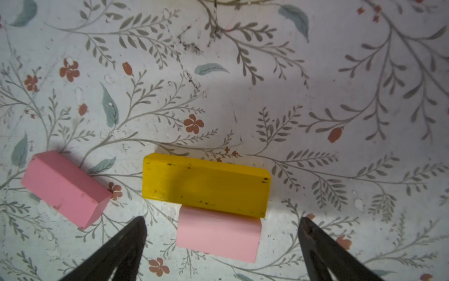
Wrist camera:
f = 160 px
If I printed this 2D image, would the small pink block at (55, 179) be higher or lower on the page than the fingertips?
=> The small pink block at (55, 179) is higher in the 2D image.
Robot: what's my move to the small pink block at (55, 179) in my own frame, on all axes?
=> That's 5.1 inches to the left, 0.3 inches up and 1.2 inches forward.
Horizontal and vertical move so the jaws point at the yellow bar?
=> I'd say 0.6 inches to the left and 0.5 inches up.
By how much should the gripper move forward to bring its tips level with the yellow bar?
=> 0.9 inches or so.
